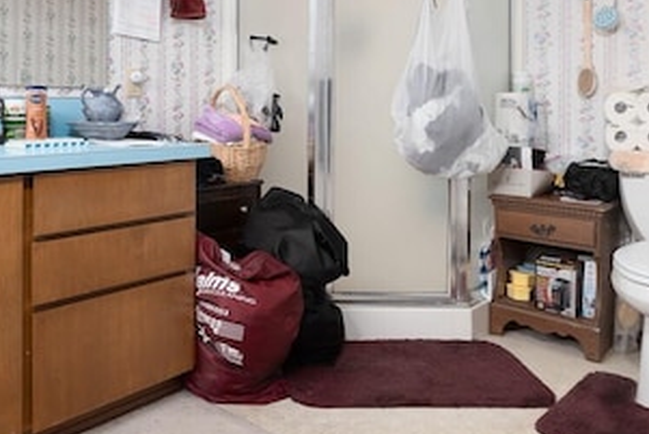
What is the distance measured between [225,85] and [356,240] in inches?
35.1

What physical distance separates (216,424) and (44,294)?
68cm

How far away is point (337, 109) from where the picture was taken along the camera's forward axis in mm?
2719

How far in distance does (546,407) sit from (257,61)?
5.84 ft

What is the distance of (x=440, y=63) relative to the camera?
2486mm

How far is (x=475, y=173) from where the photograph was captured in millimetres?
2564

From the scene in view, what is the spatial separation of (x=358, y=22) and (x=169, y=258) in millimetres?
1359

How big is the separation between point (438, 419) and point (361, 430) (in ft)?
0.88

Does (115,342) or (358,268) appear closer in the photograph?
(115,342)

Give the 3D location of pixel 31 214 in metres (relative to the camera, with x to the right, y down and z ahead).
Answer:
(-0.81, -0.01, 1.65)

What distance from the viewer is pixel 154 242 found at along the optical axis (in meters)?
1.99

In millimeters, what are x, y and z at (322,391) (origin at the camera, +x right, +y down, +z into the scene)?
(-22, 589, 2251)

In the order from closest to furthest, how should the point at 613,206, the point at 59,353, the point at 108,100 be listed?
the point at 59,353 → the point at 108,100 → the point at 613,206

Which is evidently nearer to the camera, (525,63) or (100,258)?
(100,258)

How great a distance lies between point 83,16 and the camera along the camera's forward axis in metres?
2.28

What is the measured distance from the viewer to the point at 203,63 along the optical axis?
2.81 metres

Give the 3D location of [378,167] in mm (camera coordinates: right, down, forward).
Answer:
(223, -227, 2804)

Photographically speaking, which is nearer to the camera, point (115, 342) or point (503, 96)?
point (115, 342)

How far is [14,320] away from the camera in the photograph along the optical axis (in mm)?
1637

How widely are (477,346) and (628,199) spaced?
82 cm

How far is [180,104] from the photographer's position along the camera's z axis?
2.73 m

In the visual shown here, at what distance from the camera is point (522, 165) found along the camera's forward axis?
2.81m

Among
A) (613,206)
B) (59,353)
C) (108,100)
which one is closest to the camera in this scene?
(59,353)
